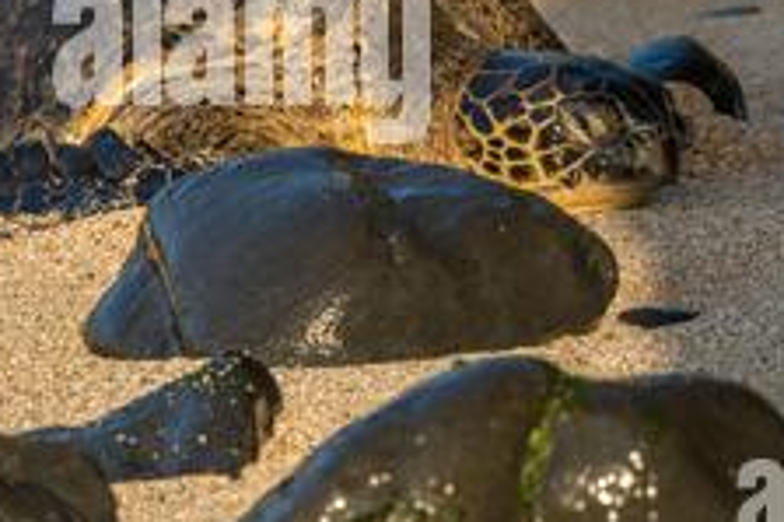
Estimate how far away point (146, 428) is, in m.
3.99
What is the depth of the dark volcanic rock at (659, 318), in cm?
450.4
